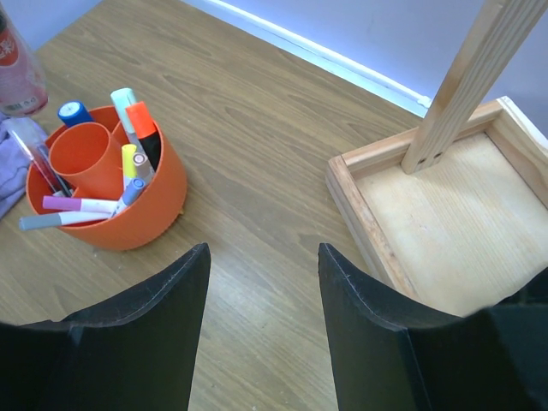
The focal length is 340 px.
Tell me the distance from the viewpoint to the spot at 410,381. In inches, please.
2.1
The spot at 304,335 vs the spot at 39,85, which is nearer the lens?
spot at 39,85
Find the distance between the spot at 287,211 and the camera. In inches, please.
16.2
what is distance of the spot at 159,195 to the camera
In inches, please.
13.4
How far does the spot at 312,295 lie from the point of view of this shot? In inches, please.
14.5
